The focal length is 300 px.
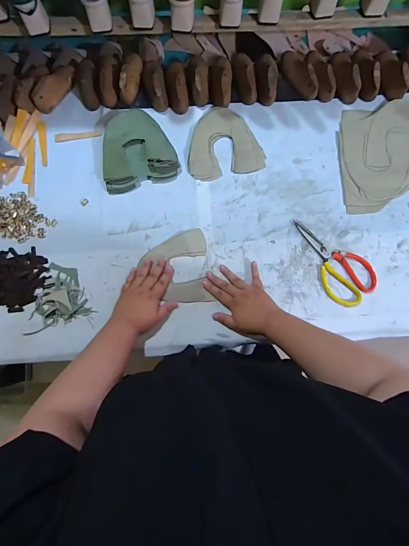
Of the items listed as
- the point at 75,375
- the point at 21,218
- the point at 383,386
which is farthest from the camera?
the point at 21,218

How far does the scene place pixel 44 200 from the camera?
687 mm

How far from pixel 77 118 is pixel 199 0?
577 mm

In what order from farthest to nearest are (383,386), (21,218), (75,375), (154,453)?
(21,218) → (75,375) → (383,386) → (154,453)

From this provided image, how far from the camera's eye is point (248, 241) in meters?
0.672

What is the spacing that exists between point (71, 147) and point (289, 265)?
0.589 metres

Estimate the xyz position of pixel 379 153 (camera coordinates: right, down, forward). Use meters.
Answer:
(0.402, -0.276, 0.696)

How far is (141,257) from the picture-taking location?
2.189 ft

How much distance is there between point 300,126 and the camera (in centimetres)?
72.1

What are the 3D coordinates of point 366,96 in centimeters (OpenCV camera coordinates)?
(37.9, -41.5, 70.2)

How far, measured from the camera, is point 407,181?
0.694m

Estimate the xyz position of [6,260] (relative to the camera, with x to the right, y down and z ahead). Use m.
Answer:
(-0.434, -0.028, 0.642)

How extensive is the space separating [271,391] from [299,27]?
2.506ft

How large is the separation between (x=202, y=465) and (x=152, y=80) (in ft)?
2.487

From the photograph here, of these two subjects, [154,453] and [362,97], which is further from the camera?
[362,97]

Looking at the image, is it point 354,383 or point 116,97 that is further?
point 116,97

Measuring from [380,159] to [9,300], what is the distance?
0.882m

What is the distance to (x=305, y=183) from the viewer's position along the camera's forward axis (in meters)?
0.694

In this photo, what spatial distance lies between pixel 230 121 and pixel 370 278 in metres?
0.476

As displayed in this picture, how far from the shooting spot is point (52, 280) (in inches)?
25.47

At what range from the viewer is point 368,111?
72.0 centimetres

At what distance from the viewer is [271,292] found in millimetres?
656

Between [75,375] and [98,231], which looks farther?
[98,231]
